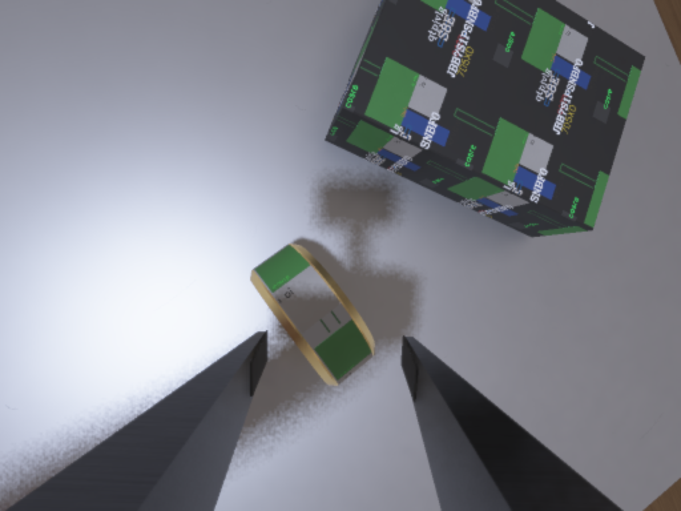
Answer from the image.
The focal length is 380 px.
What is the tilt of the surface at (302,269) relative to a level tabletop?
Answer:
41°.
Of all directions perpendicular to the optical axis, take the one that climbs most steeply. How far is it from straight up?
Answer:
77°.
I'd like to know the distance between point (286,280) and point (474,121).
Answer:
0.155 metres.
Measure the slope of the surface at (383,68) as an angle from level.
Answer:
0°.
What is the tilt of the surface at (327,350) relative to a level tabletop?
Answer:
18°.
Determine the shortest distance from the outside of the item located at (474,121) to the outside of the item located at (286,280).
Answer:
0.083 metres.
